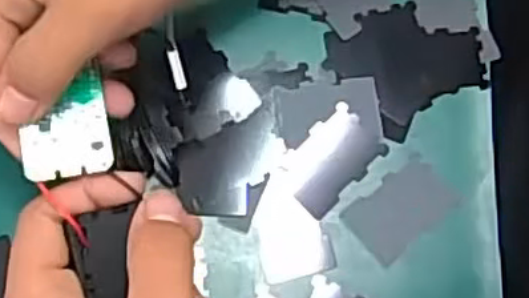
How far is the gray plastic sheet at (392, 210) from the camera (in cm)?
41.5
